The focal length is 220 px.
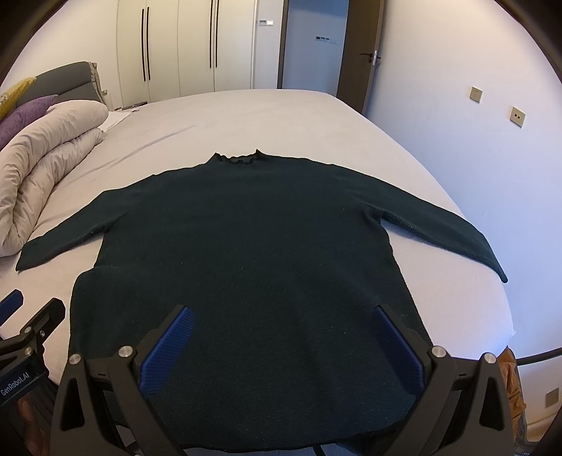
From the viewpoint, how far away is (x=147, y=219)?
0.988 feet

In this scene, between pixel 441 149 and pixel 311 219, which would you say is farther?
pixel 441 149

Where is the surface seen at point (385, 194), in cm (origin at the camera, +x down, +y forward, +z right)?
(-8.3, 36.0, 19.1)

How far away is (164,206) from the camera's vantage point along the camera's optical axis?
0.32 meters

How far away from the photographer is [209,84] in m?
1.70

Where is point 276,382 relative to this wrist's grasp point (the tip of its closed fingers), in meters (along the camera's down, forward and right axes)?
(0.095, 0.038, -0.006)

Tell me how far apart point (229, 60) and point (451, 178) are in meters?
2.16

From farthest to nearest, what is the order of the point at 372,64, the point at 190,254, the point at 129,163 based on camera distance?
the point at 372,64
the point at 129,163
the point at 190,254

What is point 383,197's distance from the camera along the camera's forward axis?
1.157 ft

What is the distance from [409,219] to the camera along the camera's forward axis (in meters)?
0.31

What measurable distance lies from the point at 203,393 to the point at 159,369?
0.13m

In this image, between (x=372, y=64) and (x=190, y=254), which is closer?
(x=190, y=254)

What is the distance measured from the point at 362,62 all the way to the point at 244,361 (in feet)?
8.00

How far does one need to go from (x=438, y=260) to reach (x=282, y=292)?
0.801 ft

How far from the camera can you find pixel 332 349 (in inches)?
7.41

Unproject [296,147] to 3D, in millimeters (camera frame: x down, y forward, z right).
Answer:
(-226, 500, 36)

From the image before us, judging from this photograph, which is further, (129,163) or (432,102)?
(432,102)

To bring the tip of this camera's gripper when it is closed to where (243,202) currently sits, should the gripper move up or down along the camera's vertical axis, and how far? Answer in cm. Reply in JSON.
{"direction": "up", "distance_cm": 9.4}

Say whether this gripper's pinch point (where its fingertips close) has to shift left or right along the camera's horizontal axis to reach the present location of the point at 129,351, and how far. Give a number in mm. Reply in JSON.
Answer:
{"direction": "left", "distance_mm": 61}

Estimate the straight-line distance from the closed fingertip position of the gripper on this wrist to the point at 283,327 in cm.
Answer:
9.3

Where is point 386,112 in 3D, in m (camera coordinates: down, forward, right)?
(-1.132, 1.511, 0.927)

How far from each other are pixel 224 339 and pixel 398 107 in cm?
195.1

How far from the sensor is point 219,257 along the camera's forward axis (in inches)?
10.25

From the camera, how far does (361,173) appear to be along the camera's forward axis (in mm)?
415

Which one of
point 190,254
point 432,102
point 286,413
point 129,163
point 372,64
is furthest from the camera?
point 372,64

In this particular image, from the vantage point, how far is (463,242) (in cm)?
28.3

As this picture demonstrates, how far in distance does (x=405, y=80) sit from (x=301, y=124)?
54.46 inches
